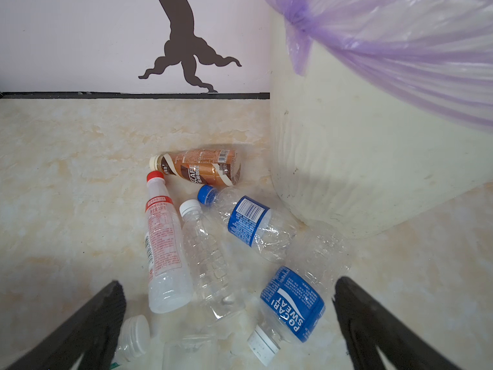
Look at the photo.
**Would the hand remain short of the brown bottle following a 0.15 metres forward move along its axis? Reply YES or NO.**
YES

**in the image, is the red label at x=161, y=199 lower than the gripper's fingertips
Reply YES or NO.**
NO

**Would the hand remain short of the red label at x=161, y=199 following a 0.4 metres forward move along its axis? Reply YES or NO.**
NO

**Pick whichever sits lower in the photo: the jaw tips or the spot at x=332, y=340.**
the spot at x=332, y=340

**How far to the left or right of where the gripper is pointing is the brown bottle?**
0.025 metres left

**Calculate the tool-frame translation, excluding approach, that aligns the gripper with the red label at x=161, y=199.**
0.102 metres left, 0.108 metres down

